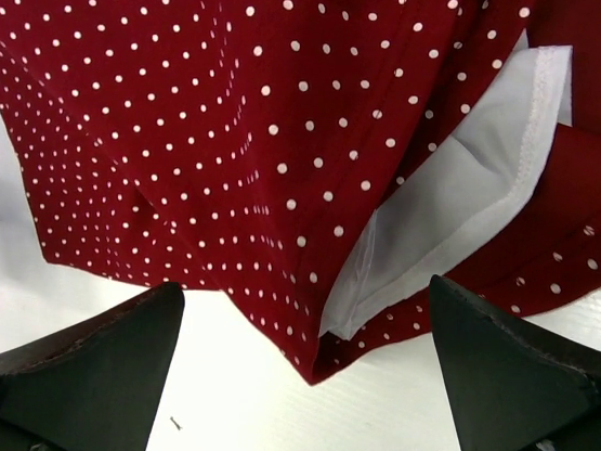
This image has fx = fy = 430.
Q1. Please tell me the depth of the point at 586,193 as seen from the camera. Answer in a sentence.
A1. The distance between the lens and the point at 586,193 is 13.4 centimetres.

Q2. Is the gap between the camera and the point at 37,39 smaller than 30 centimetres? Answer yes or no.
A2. yes

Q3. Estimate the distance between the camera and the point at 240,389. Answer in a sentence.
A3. Along the camera's viewing axis, the point at 240,389 is 27.1 centimetres out.

